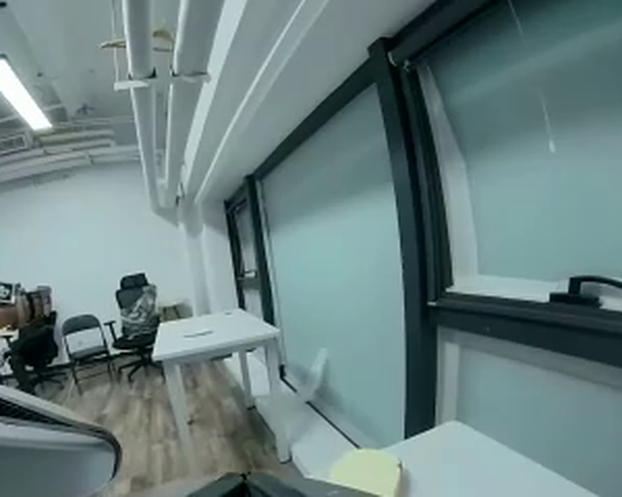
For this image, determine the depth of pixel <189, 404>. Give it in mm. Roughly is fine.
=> 2184 millimeters
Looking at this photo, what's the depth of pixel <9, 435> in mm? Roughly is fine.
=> 59 millimeters
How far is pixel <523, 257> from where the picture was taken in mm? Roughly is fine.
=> 784 millimeters
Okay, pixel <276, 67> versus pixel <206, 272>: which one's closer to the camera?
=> pixel <276, 67>
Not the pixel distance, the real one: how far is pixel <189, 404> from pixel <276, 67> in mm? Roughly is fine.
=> 2353 millimeters
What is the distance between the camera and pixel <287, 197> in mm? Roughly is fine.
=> 2092 millimeters
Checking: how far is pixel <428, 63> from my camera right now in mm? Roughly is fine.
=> 951 millimeters
